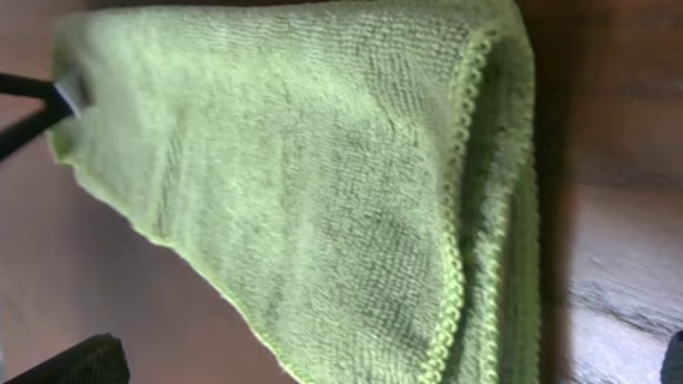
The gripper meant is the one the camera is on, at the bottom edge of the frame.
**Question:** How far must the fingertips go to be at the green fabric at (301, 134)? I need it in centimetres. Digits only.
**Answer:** 7.6

